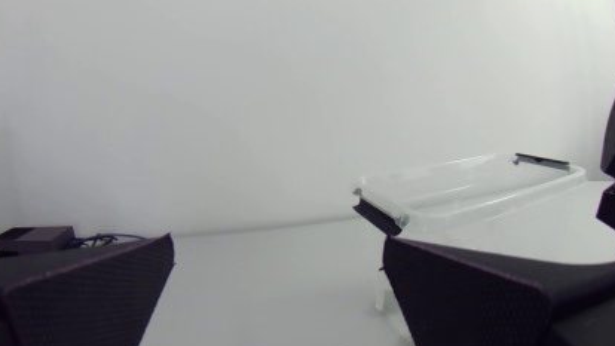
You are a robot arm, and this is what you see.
The spot at (x=205, y=210) is at a depth of 77.8 centimeters.
The spot at (x=352, y=125) is at a depth of 77.7 centimeters.
The spot at (x=517, y=121) is at a depth of 82.9 centimeters.
The spot at (x=164, y=190) is at a depth of 75.8 centimeters.
The spot at (x=290, y=214) is at a depth of 80.3 centimeters.
The spot at (x=11, y=51) is at a depth of 62.5 centimeters.
The spot at (x=290, y=214) and the spot at (x=11, y=51) are 91.6 centimeters apart.
